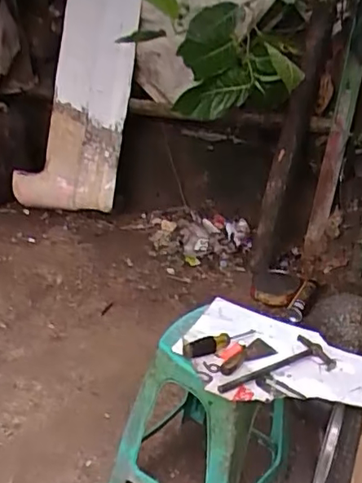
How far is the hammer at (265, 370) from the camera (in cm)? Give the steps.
Opposite edges: (217, 387), (336, 362)
Real size parallel to the image plane ≈ 24.5 cm
Apparent size = √((336 - 217)² + (387 - 362)²) = 122 px
Focal length ≈ 560 px
Distance from the camera = focal length × real size / apparent size = 560 × 24.5 / 122 = 112.5 cm
